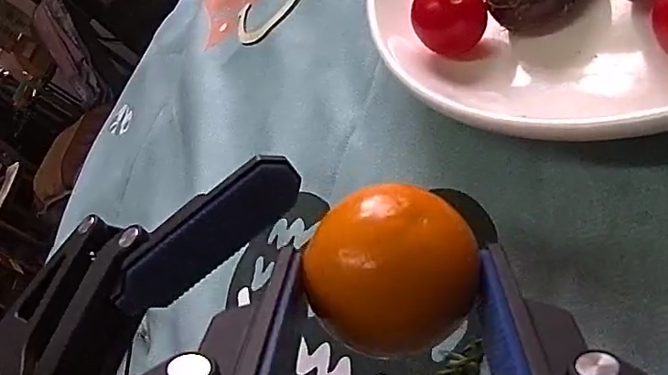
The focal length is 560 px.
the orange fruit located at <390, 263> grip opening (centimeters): 3.6
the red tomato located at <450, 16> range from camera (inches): 8.2
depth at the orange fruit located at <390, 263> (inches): 4.1
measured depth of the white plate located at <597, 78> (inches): 7.2
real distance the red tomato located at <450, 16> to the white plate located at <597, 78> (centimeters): 6.1
